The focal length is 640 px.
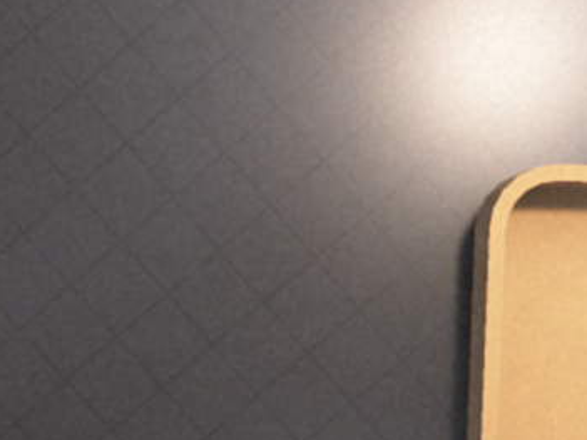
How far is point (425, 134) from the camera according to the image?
9.29 inches

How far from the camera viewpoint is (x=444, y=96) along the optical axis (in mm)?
235

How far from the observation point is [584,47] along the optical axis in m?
0.230

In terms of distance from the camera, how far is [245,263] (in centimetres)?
24.3

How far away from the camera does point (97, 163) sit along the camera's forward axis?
25.0 centimetres

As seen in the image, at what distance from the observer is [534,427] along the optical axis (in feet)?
0.742

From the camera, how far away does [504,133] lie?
9.16 inches

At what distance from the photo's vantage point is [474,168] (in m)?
0.234
